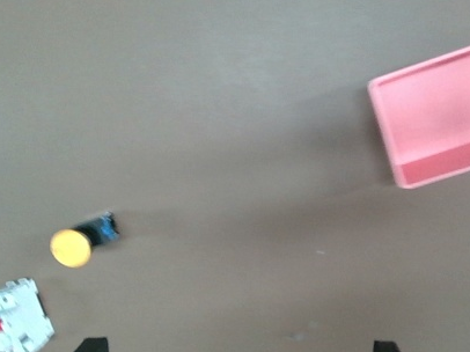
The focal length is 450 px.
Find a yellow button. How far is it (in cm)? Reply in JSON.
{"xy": [70, 246], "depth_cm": 44.8}
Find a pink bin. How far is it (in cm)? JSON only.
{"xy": [461, 111], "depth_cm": 47.3}
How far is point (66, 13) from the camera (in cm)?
47.4
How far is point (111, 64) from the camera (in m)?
0.48
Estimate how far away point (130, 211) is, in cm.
51.7
